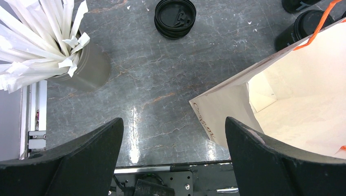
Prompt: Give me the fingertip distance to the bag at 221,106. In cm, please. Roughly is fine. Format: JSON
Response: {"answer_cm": 12}

